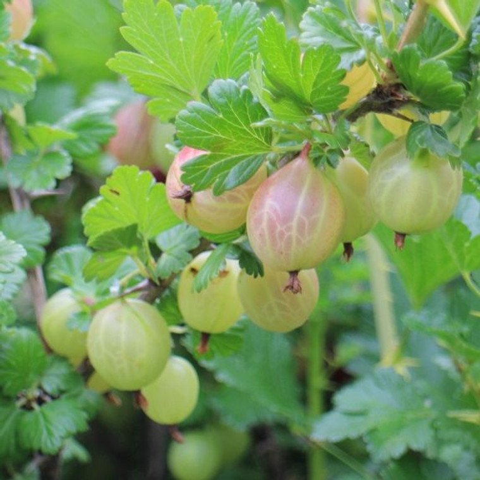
Operator: What would you say the width of the young leaf at (379, 415) is?
Robot: roughly 31 millimetres
Operator: What would you say the width of the gooseberry at (295, 218) is?
Robot: roughly 19 millimetres
Operator: What would you say the width of the dark green leaf at (224, 137) is?
Robot: roughly 22 millimetres
